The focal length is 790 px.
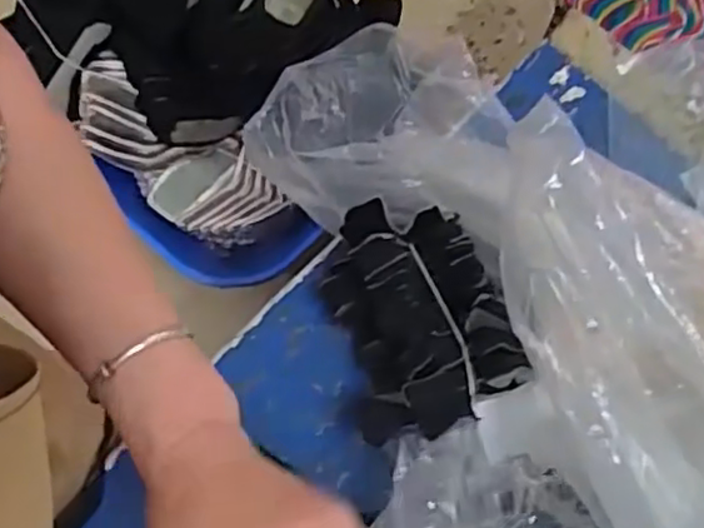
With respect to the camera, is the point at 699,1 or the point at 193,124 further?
the point at 193,124

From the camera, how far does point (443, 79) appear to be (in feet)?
2.072

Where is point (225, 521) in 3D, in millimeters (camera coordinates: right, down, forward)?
(-48, 98, 301)

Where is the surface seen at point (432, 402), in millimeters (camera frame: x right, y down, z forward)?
(53, 91, 526)

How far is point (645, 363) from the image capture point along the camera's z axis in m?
0.418

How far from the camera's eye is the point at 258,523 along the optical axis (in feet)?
0.979

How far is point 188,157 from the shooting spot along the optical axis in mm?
1199

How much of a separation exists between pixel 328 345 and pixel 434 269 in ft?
0.346

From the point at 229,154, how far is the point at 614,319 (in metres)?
0.904

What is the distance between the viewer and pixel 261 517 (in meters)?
0.300

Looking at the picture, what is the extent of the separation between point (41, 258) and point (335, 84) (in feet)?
1.093

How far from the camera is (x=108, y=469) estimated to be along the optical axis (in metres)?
0.567

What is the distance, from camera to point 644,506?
1.406ft

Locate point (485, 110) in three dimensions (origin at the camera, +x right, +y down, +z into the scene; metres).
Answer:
(0.104, -0.119, 0.621)

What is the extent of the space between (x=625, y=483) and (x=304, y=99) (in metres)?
0.344

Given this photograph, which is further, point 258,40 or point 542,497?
point 258,40

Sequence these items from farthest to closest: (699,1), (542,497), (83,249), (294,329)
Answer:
(699,1) > (294,329) > (542,497) > (83,249)

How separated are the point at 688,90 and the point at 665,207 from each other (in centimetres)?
20.5

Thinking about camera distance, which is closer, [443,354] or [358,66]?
[443,354]

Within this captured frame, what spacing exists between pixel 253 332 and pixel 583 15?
15.25 inches

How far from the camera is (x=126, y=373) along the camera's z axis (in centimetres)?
33.6

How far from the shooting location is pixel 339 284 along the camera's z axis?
568mm

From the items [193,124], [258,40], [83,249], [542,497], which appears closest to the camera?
[83,249]
